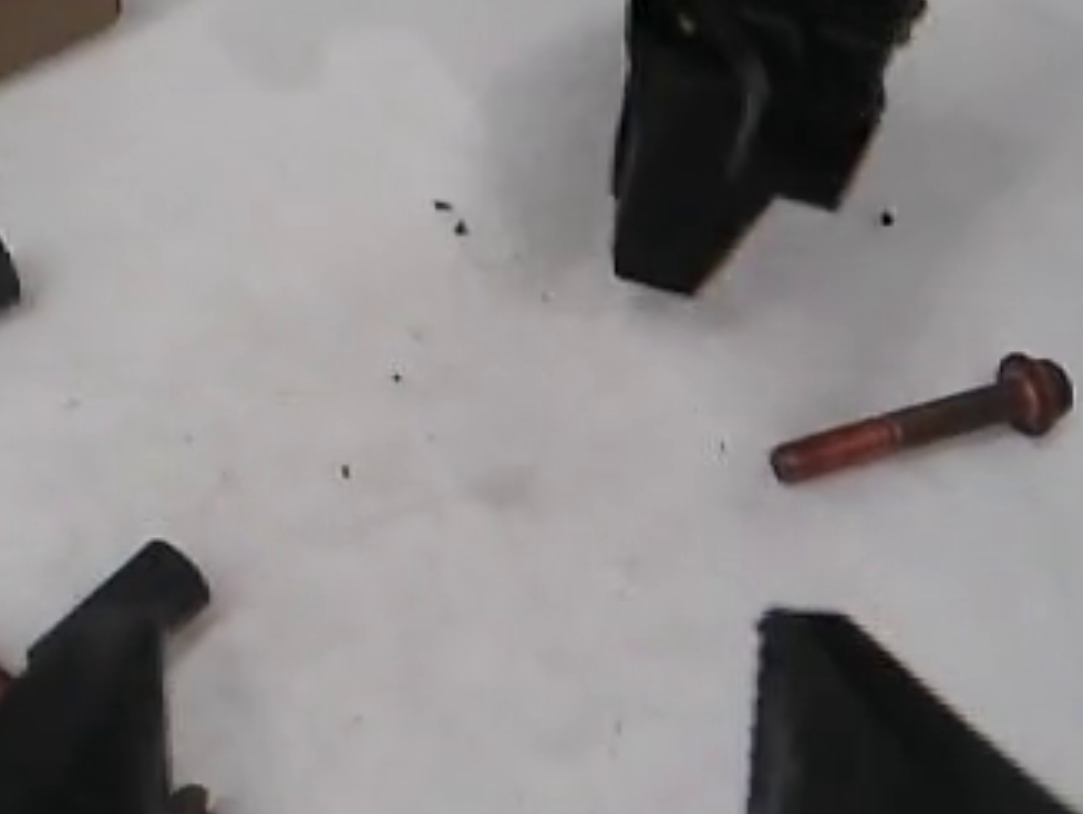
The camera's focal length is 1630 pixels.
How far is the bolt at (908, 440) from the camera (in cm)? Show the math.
True size ≈ 6.8 cm
Edge pixels: (806, 481), (1069, 378)
Size in the image = sqrt((1069 - 806)^2 + (481 - 378)^2) = 282 px
Depth = focal length * true size / size in the image = 1630 * 6.8 / 282 = 39.3 cm
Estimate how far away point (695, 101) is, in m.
0.33
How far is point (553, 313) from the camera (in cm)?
39.7
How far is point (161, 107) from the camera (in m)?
0.42
